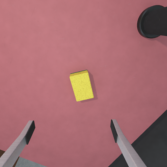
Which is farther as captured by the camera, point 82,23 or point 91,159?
point 91,159

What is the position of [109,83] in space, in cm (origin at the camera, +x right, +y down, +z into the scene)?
(9.5, 0.0, 46.8)

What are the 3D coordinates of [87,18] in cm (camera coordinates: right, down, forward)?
(1.2, -19.6, 38.3)

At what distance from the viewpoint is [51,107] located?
1.630 feet

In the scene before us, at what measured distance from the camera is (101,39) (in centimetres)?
40.8

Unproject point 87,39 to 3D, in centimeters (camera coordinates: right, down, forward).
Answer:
(1.3, -13.9, 40.7)

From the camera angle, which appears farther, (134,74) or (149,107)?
(149,107)

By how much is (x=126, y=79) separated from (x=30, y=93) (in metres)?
0.354

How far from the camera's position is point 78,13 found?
0.378m

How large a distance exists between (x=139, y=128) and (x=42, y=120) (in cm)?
41.3

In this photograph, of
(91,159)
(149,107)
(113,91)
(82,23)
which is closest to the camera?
(82,23)

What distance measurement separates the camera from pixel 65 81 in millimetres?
458

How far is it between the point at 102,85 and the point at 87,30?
19.3 cm

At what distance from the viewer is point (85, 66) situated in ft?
1.441

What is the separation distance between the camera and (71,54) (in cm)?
42.3

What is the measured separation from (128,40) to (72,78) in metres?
0.220

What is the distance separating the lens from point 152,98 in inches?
19.68

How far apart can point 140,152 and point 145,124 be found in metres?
0.258

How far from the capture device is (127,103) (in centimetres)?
50.4

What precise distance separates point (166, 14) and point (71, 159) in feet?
2.158

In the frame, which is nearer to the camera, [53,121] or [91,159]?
[53,121]

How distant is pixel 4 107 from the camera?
0.489 meters

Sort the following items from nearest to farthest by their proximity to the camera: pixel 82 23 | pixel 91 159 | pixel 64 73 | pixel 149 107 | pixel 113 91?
pixel 82 23, pixel 64 73, pixel 113 91, pixel 149 107, pixel 91 159
